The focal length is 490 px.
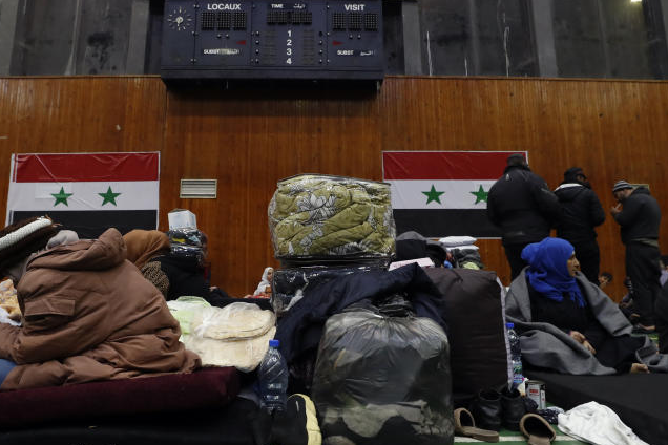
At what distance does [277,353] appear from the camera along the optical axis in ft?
7.38

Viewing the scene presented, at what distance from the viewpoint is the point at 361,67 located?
6.09 m

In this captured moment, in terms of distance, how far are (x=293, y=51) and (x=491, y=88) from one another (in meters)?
2.84

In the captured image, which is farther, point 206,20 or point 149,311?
point 206,20

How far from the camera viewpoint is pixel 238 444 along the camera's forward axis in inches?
71.2

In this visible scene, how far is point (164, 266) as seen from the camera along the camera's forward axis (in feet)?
12.3

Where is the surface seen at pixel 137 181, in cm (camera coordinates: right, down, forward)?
(-259, -55, 624)

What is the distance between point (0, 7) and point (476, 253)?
8277 mm

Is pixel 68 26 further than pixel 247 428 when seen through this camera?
Yes

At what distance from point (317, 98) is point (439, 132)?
172cm

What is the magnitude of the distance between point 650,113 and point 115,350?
24.8 feet

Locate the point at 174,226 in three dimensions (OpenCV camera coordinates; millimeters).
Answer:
(-1948, 41, 5843)

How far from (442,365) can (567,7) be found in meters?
8.28

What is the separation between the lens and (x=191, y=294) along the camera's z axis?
3.78m

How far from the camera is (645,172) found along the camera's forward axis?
6.84 metres

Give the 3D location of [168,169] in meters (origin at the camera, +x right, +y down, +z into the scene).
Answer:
(-2.20, -0.71, 6.32)

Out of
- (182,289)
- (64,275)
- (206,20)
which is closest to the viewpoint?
(64,275)

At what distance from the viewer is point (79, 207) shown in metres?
6.05

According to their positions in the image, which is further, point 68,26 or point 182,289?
point 68,26

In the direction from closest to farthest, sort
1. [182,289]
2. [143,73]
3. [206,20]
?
[182,289] < [206,20] < [143,73]

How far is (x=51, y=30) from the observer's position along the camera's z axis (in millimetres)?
7579

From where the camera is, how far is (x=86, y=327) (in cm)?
194

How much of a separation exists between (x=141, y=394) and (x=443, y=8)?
785 cm
